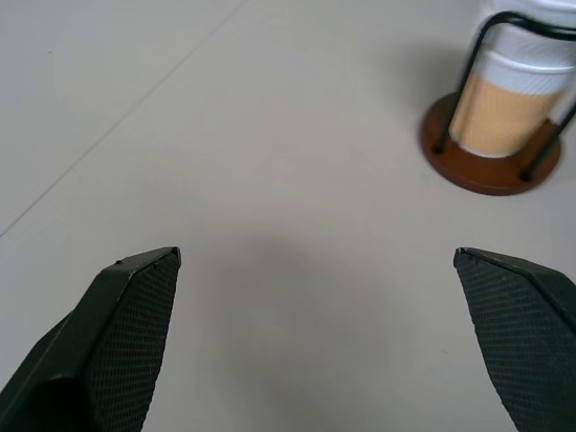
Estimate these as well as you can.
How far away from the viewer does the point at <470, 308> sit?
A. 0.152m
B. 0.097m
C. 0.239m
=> B. 0.097m
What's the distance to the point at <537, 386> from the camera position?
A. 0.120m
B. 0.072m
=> B. 0.072m
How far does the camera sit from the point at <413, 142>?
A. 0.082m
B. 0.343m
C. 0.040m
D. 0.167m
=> B. 0.343m
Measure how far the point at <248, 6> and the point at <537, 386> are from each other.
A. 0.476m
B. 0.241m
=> A. 0.476m
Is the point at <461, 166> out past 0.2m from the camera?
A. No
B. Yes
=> B. Yes
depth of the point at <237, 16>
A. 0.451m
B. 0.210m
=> A. 0.451m
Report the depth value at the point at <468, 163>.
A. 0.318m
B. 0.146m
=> A. 0.318m
